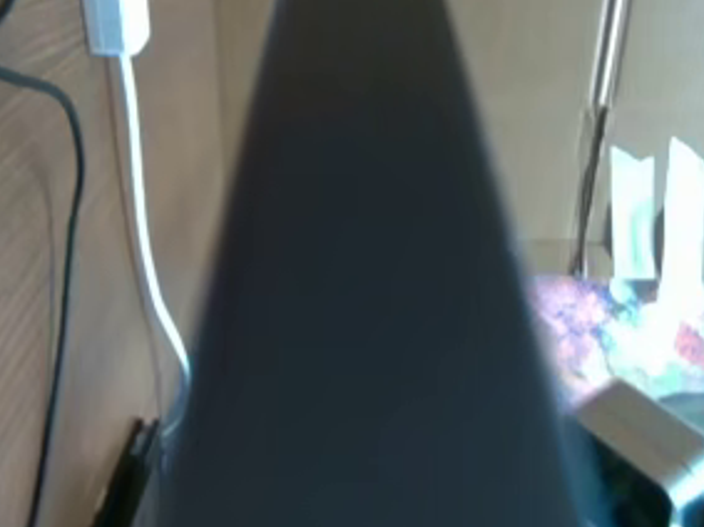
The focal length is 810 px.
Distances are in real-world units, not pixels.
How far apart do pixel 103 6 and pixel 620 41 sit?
2.051ft

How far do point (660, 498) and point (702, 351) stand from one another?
991mm

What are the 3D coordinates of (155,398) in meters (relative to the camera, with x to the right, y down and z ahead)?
(-0.164, 0.113, 0.678)

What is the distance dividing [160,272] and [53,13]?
27.6cm

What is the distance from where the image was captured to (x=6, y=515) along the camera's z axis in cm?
40.7

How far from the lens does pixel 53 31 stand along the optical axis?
450 millimetres

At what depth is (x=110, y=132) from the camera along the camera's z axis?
0.551 m

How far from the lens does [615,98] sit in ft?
3.085

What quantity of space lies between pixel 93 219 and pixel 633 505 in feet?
1.309

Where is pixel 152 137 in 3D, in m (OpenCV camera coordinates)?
(-0.161, -0.102, 0.658)

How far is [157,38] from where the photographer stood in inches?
25.92

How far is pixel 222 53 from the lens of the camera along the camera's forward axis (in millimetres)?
919

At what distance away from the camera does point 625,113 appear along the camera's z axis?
0.948m

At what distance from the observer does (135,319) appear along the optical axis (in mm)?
624

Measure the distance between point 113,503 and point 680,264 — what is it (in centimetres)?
78.2

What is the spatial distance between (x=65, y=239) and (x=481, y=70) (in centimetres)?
58.8

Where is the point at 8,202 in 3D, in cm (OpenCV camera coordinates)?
(-17.0, -3.0, 40.0)

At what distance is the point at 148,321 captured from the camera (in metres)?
0.654
